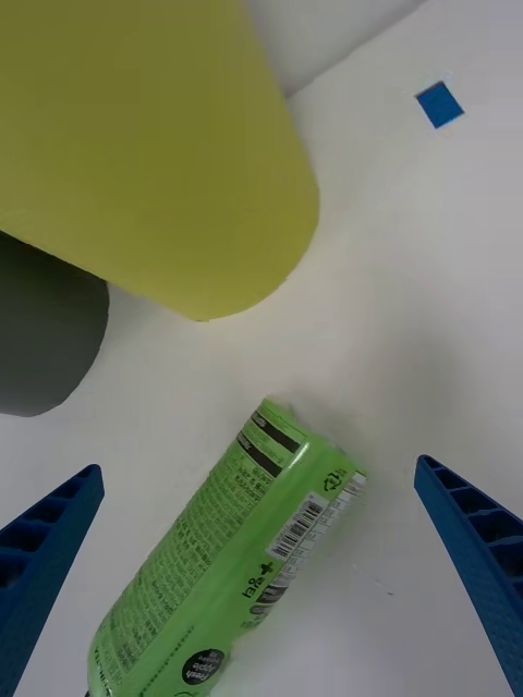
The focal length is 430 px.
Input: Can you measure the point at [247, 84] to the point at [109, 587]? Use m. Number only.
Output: 0.308
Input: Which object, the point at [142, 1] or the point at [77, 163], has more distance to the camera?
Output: point at [77, 163]
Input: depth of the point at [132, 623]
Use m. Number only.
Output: 0.193
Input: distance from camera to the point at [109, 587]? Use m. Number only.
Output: 0.280
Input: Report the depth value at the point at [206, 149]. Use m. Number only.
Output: 0.197
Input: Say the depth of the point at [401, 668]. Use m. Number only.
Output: 0.188
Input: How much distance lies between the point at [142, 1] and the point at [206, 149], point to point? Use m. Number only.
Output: 0.061
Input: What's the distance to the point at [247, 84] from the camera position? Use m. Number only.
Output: 0.202
